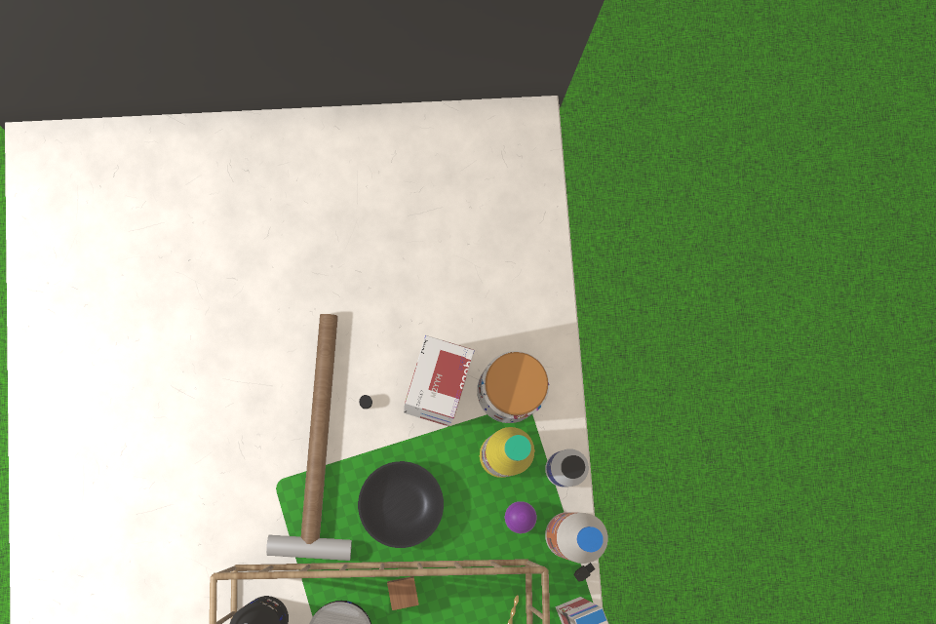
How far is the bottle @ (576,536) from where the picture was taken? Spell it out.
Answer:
one hundred forty-four centimetres
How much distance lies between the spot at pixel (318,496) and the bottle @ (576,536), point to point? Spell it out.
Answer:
thirty-six centimetres
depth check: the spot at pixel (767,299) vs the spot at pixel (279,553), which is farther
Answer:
the spot at pixel (767,299)
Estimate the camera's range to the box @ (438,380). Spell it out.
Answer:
one hundred forty-seven centimetres
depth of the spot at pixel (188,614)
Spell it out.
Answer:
one hundred fifty-six centimetres
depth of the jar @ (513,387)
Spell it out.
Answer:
one hundred fifty-two centimetres
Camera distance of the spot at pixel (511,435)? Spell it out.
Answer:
one hundred forty-five centimetres
